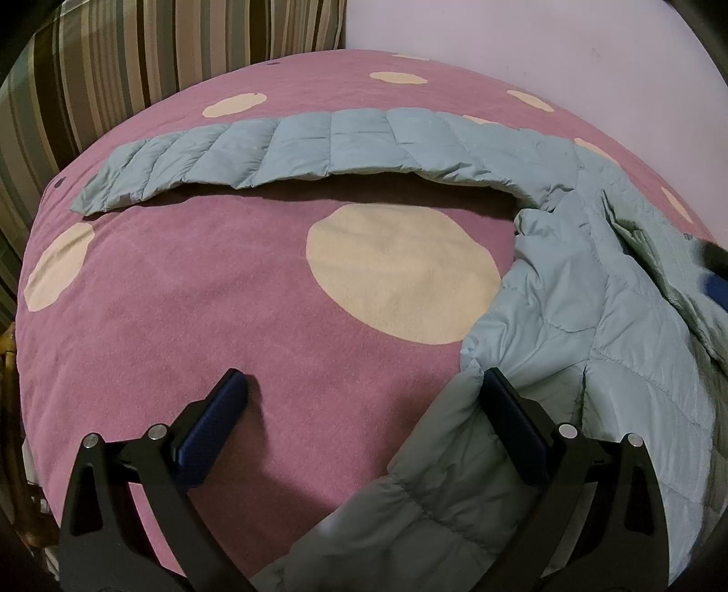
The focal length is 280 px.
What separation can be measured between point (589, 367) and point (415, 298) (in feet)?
0.287

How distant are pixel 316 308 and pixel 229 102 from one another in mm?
389

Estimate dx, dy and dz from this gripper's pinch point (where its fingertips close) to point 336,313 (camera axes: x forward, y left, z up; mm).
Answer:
(-8, 12, 26)

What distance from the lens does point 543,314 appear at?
107 mm

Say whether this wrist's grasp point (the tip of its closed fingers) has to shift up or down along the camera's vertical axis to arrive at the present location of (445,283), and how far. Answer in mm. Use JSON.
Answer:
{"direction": "up", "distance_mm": 40}

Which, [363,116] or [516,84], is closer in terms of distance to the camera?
[363,116]

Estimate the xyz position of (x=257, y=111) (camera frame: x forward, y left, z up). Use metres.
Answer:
(0.275, 0.131, 0.222)

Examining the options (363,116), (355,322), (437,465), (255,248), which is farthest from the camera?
(363,116)

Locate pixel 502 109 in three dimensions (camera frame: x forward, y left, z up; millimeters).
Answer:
(336, -216, 288)

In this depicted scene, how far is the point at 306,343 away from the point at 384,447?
0.171 feet

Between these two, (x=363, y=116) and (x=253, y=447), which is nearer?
(x=253, y=447)

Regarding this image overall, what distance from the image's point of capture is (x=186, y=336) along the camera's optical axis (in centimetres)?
10.9

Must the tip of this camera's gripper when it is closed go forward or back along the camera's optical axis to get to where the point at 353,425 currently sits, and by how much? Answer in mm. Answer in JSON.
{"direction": "back", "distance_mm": 35}

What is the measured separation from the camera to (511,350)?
3.93 inches

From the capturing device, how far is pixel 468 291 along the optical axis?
13.3cm

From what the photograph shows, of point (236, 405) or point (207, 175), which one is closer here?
point (236, 405)

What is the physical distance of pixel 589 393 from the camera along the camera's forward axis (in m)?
0.083

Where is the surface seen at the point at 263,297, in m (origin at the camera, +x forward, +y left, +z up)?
(0.125, 0.046, -0.002)

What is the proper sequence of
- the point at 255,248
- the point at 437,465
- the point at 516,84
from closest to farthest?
the point at 437,465
the point at 255,248
the point at 516,84

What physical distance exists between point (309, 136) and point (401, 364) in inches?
7.23

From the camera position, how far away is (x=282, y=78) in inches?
15.18

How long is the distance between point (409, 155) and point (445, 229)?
2.24 inches

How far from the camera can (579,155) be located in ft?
0.740

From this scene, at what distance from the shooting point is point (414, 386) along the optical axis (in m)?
0.105

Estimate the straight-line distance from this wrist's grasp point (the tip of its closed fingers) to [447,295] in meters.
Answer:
0.052

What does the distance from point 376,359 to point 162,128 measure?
16.98 inches

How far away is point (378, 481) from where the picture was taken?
0.256 feet
